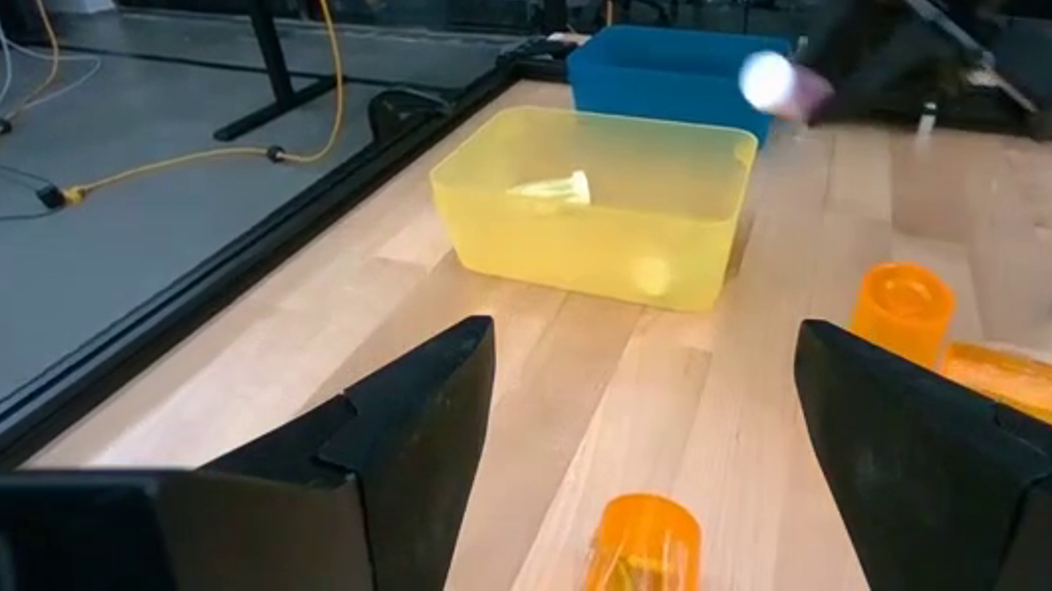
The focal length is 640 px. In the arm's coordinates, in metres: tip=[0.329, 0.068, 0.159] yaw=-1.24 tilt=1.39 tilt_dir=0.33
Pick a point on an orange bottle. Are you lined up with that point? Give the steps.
Orange bottle: pixel (906, 306)
Where the gripper would land if lowered straight down: below the picture
Gap right in the picture ≈ 0.138 m
Gap up in the picture ≈ 0.158 m
Picture right, in the arm's axes = (cos(yaw), sin(yaw)) = (cos(-1.24), sin(-1.24)) = (0.325, -0.946)
Picture up, in the arm's axes = (-sin(yaw), cos(yaw)) = (0.946, 0.325)
Move = gap right × picture right + gap up × picture up = 0.138 × (0.325, -0.946) + 0.158 × (0.946, 0.325) = (0.194, -0.079) m
Target = tip + move = (0.329, 0.068) + (0.194, -0.079) = (0.523, -0.011) m
Length of the move = √(0.194² + (-0.079)²) = 0.209 m
Lined up (within 0.02 m)? 0.209 ≥ 0.02, so no
